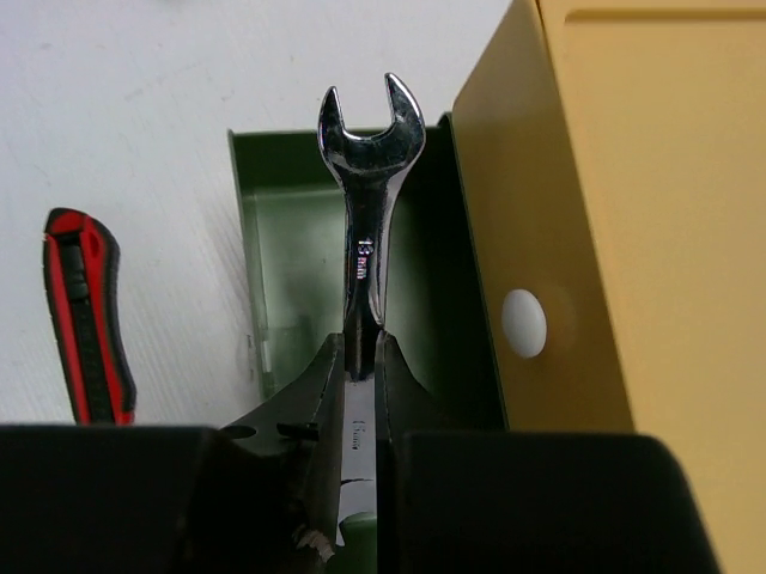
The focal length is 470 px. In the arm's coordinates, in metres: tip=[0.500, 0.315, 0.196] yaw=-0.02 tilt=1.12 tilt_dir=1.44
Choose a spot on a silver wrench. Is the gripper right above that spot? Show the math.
Silver wrench: at (371, 166)
Spot straight below the gripper: (317, 374)
Error right in the image: about -0.006 m, after correcting for the viewing angle (in raw pixels, the point is right of the landing spot)
Error up in the image: about 0.044 m
Image right, in the arm's axes = (cos(yaw), sin(yaw)) = (cos(-0.02), sin(-0.02)) = (1.000, -0.020)
Image up, in the arm's axes = (-sin(yaw), cos(yaw)) = (0.020, 1.000)
Move = error right * image right + error up * image up = -0.006 * (1.000, -0.020) + 0.044 * (0.020, 1.000) = (-0.005, 0.044) m
Target = tip + move = (0.500, 0.315) + (-0.005, 0.044) = (0.495, 0.359) m
Distance to move = sqrt((-0.005)^2 + 0.044^2) = 0.044 m
Lined up (within 0.02 m)? 0.044 >= 0.02, so no
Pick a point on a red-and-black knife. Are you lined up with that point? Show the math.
Red-and-black knife: at (80, 251)
Spot straight below the gripper: (317, 374)
Error right in the image: about -0.147 m
Error up in the image: about 0.069 m
Image right, in the arm's axes = (cos(yaw), sin(yaw)) = (cos(-0.02), sin(-0.02)) = (1.000, -0.020)
Image up, in the arm's axes = (-sin(yaw), cos(yaw)) = (0.020, 1.000)
Move = error right * image right + error up * image up = -0.147 * (1.000, -0.020) + 0.069 * (0.020, 1.000) = (-0.146, 0.072) m
Target = tip + move = (0.500, 0.315) + (-0.146, 0.072) = (0.354, 0.387) m
Distance to move = sqrt((-0.146)^2 + 0.072^2) = 0.163 m
Lined up (within 0.02 m)? 0.163 >= 0.02, so no
